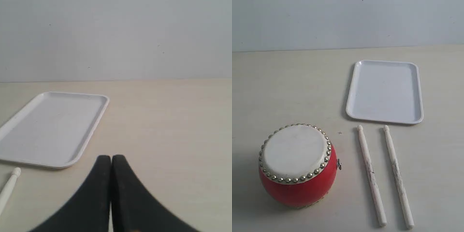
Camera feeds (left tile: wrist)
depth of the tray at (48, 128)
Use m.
About 0.493 meters
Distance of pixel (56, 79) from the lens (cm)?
About 69.3 centimeters
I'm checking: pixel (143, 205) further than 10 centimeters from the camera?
No
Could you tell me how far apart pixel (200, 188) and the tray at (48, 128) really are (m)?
About 0.308 meters
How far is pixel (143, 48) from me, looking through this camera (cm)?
About 62.3 centimeters
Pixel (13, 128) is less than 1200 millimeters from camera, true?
Yes
